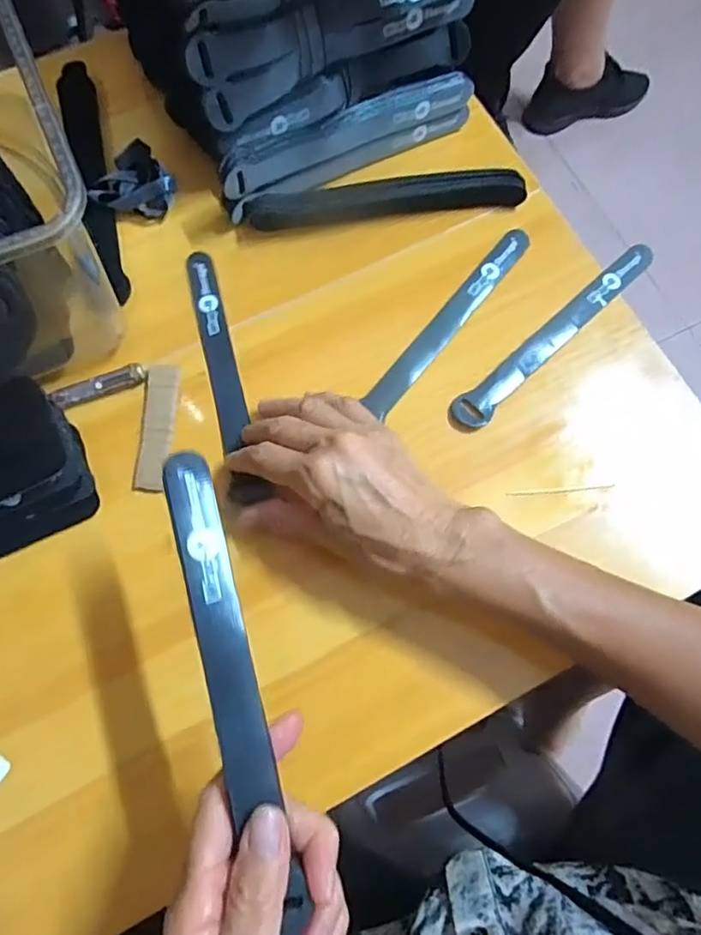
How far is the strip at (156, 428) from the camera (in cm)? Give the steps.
Edges: (164, 364), (149, 493)
Real size ≈ 8.6 cm
Size in the image = sqrt((164 - 149)^2 + (493 - 364)^2) = 130 px
Focal length ≈ 580 px
Distance = focal length * real size / size in the image = 580 * 8.6 / 130 = 38.4 cm
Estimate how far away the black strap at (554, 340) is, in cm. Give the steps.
Edges: (455, 426), (652, 254)
Real size ≈ 18.4 cm
Size in the image = sqrt((652 - 455)^2 + (426 - 254)^2) = 262 px
Distance = focal length * real size / size in the image = 580 * 18.4 / 262 = 40.7 cm
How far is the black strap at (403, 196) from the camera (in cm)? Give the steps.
Edges: (244, 212), (526, 185)
Real size ≈ 20.9 cm
Size in the image = sqrt((526 - 244)^2 + (212 - 185)^2) = 283 px
Distance = focal length * real size / size in the image = 580 * 20.9 / 283 = 42.8 cm
